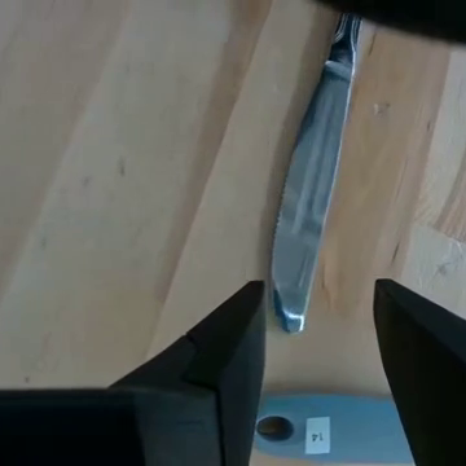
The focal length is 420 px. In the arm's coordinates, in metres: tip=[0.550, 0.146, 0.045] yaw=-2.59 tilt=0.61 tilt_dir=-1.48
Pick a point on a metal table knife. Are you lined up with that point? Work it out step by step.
Metal table knife: pixel (313, 163)
Spot straight below the gripper: (277, 302)
Gap right in the picture: about 0.014 m
Gap up in the picture: about 0.054 m
Picture right, in the arm's axes = (cos(yaw), sin(yaw)) = (cos(-2.59), sin(-2.59)) = (-0.852, -0.524)
Picture up, in the arm's axes = (-sin(yaw), cos(yaw)) = (0.524, -0.852)
Move = gap right * picture right + gap up * picture up = 0.014 * (-0.852, -0.524) + 0.054 * (0.524, -0.852) = (0.016, -0.053) m
Target = tip + move = (0.550, 0.146) + (0.016, -0.053) = (0.566, 0.093) m
Distance to move = sqrt(0.016^2 + (-0.053)^2) = 0.055 m
Lined up (within 0.02 m)? 0.055 >= 0.02, so no
